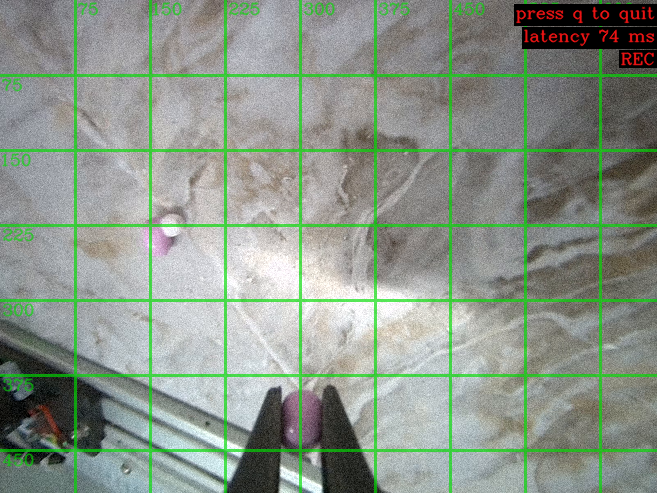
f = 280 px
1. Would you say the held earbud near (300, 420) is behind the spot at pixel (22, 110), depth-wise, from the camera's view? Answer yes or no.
No
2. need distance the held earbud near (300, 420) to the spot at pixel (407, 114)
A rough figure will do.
Approx. 0.11 m
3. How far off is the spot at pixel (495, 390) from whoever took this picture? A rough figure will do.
Approx. 0.14 m
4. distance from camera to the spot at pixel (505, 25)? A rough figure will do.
Approx. 0.11 m
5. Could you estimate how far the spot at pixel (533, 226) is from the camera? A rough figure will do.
Approx. 0.12 m
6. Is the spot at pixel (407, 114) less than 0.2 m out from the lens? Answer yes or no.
Yes
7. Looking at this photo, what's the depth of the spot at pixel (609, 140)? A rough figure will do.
Approx. 0.11 m
